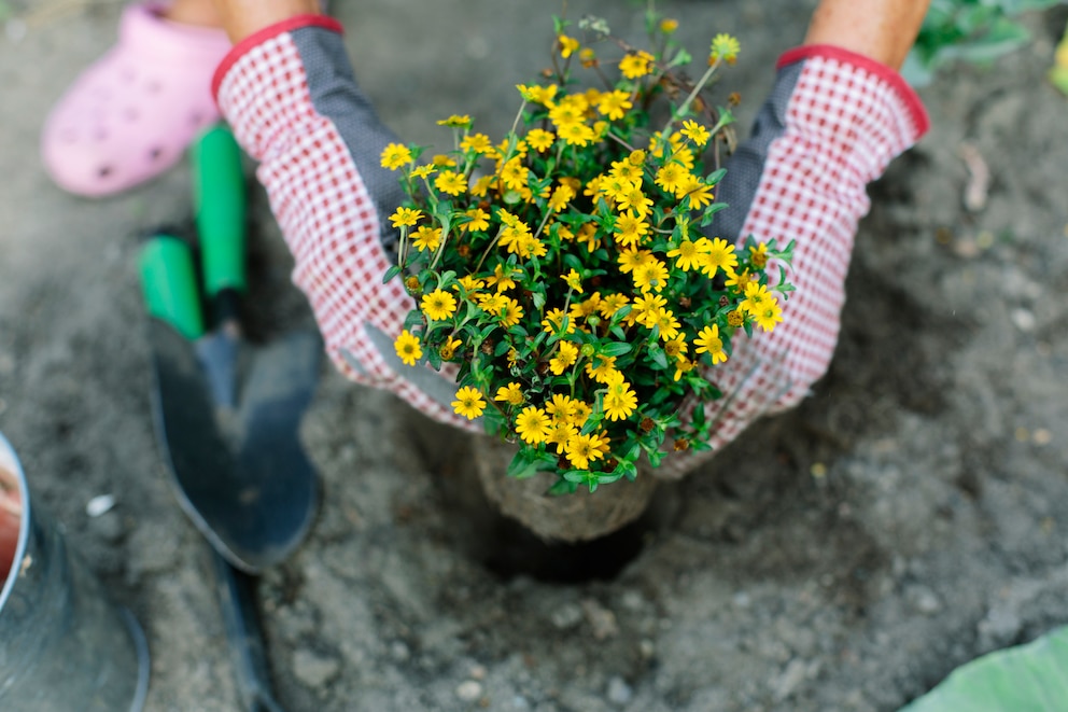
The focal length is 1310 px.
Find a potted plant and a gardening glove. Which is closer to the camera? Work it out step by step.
Potted plant: pixel (584, 277), depth ≈ 56.2 cm
Gardening glove: pixel (812, 210), depth ≈ 63.3 cm
Comparison: 56.2 < 63.3
Closer: potted plant
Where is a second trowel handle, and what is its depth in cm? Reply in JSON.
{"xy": [219, 210], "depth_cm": 81.2}
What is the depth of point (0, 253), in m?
0.851
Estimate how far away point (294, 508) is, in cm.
74.9
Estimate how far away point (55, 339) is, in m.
0.819
